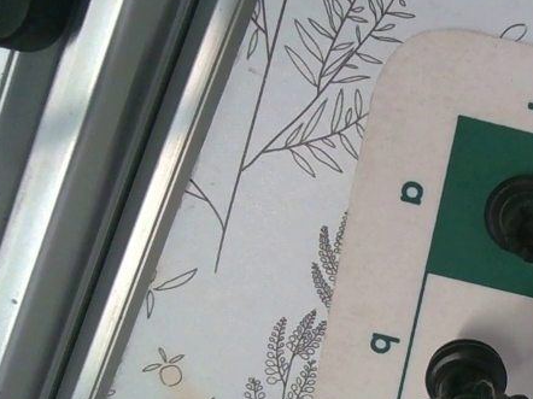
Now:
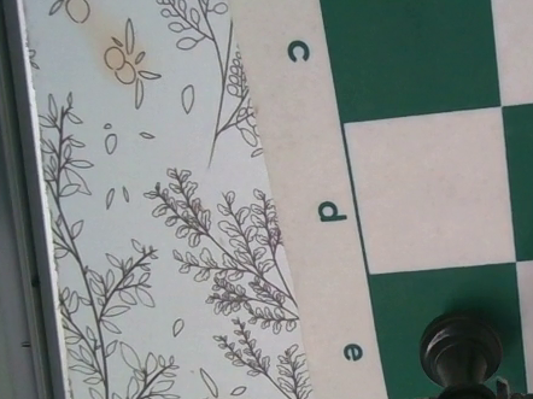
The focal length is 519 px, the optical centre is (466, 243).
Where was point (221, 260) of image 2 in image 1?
out of view
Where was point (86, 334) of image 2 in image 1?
out of view
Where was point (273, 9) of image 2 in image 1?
out of view
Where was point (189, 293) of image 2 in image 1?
out of view
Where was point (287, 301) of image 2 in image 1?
out of view
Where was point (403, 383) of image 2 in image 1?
out of view
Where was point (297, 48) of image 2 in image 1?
out of view
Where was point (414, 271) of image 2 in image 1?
out of view
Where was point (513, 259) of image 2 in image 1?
out of view
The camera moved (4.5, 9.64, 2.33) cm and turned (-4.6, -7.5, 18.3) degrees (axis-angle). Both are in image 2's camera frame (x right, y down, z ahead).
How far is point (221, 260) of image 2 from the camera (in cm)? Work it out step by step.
In image 1: out of view, so can't triangulate
Depth: about 13.4 cm
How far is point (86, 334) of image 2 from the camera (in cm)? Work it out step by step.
In image 1: out of view, so can't triangulate
Depth: about 14.2 cm
